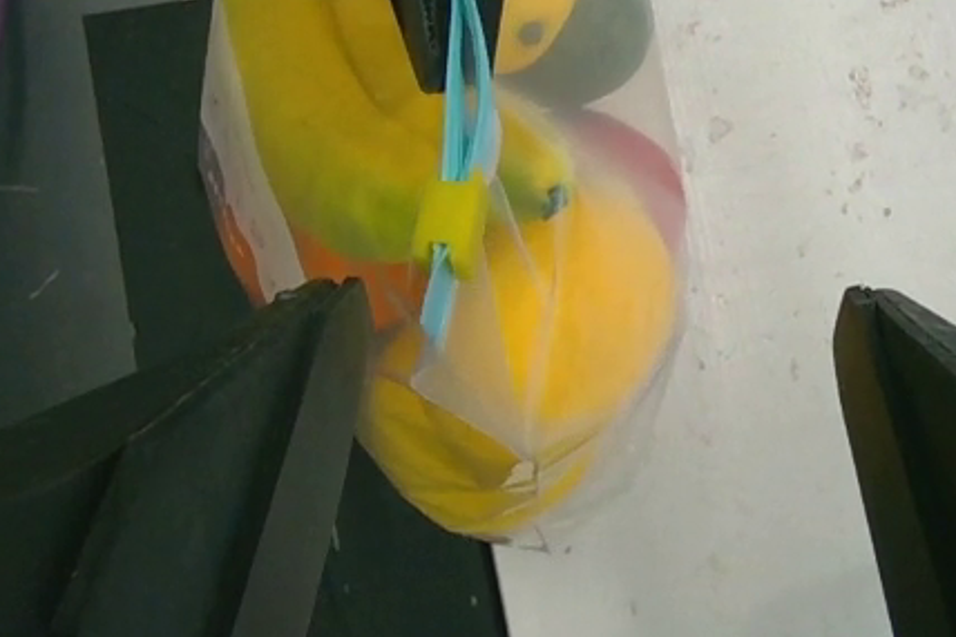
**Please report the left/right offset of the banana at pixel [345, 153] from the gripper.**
Left: 0.057 m

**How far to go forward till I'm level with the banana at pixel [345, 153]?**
0.060 m

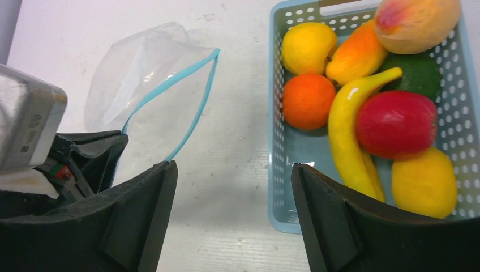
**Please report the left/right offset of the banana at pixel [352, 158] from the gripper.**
Right: 0.132 m

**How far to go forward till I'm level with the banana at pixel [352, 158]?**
0.075 m

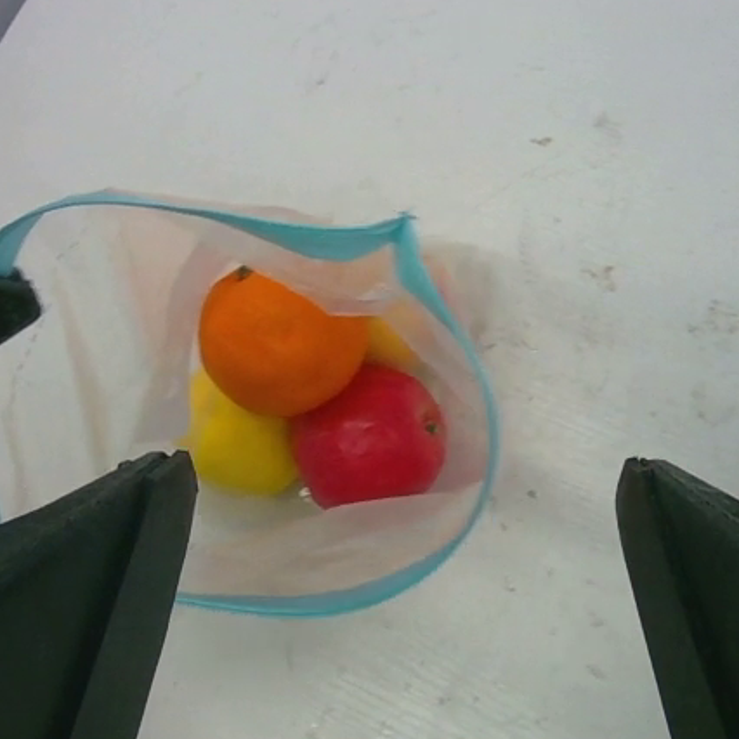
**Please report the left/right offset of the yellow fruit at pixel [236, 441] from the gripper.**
Left: 0.087 m

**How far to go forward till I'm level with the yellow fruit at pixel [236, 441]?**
0.136 m

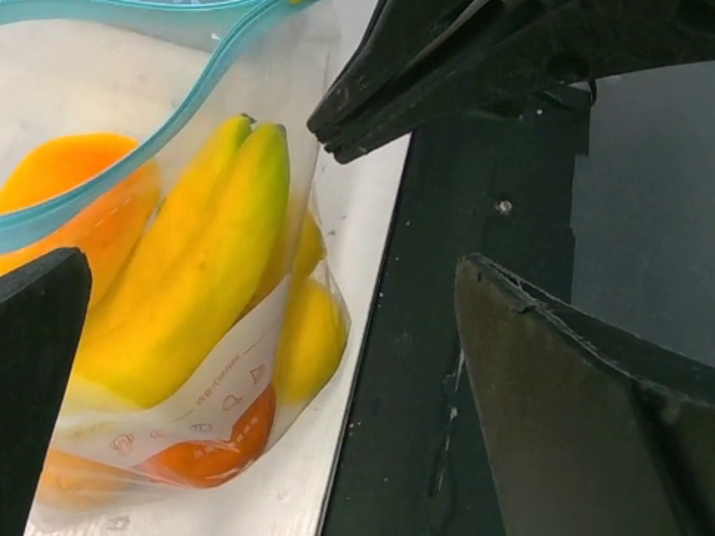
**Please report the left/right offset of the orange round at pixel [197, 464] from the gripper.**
Left: 0.034 m

